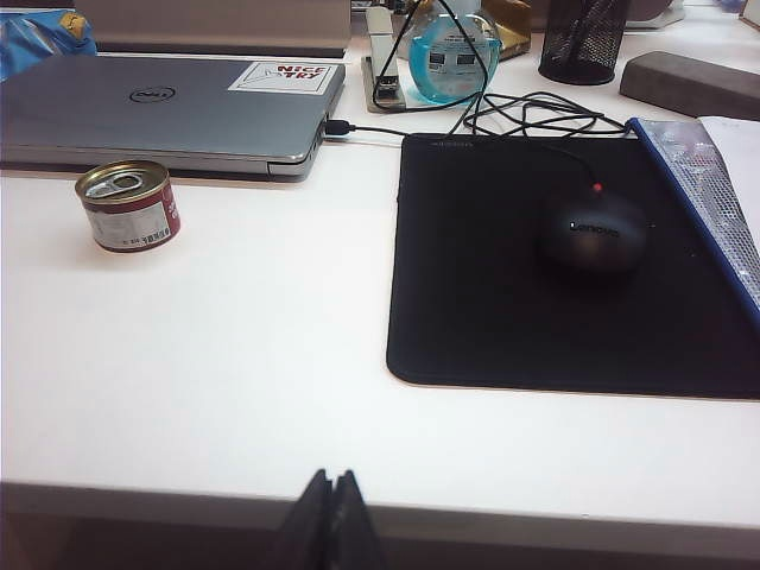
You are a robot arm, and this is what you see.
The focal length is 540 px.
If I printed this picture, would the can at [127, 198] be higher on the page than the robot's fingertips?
yes
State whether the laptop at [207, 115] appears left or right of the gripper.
left
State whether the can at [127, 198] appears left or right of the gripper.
left
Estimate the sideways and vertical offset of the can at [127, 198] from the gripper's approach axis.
left by 15.1 cm / down by 4.5 cm
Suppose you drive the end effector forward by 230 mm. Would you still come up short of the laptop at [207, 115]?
yes
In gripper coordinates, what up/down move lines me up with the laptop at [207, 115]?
down by 3.8 cm
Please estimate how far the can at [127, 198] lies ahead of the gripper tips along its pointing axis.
about 23.8 cm
